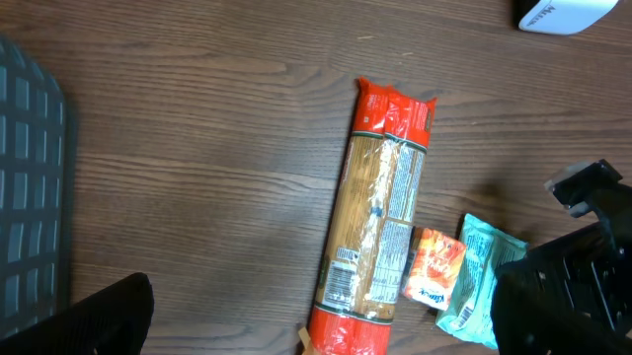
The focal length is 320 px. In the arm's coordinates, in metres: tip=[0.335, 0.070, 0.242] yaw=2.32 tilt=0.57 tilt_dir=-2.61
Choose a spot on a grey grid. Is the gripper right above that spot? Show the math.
Grey grid: at (32, 98)
Where the gripper would land: (284, 233)
Error right in the picture: about -0.204 m
Error up in the picture: about 0.111 m
Picture right, in the arm's axes = (cos(yaw), sin(yaw)) = (cos(2.32), sin(2.32)) = (-0.681, 0.732)
Picture up, in the arm's axes = (-sin(yaw), cos(yaw)) = (-0.732, -0.681)
Move = error right * picture right + error up * picture up = -0.204 * (-0.681, 0.732) + 0.111 * (-0.732, -0.681) = (0.058, -0.225) m
New position = tip + move = (0.335, 0.070) + (0.058, -0.225) = (0.393, -0.155) m
Length of the move = sqrt(0.058^2 + (-0.225)^2) = 0.232 m
Lined up (within 0.02 m)? 0.232 >= 0.02, so no
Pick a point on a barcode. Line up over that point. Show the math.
Barcode: at (339, 287)
Where the gripper would land: (284, 233)
Error right in the picture: about 0.054 m
Error up in the picture: about -0.051 m
Picture right, in the arm's axes = (cos(yaw), sin(yaw)) = (cos(2.32), sin(2.32)) = (-0.681, 0.732)
Picture up, in the arm's axes = (-sin(yaw), cos(yaw)) = (-0.732, -0.681)
Move = error right * picture right + error up * picture up = 0.054 * (-0.681, 0.732) + (-0.051) * (-0.732, -0.681) = (0.001, 0.074) m
New position = tip + move = (0.335, 0.070) + (0.001, 0.074) = (0.336, 0.144) m
Length of the move = sqrt(0.001^2 + 0.074^2) = 0.074 m
Lined up before moving (within 0.02 m)? 0.074 >= 0.02, so no
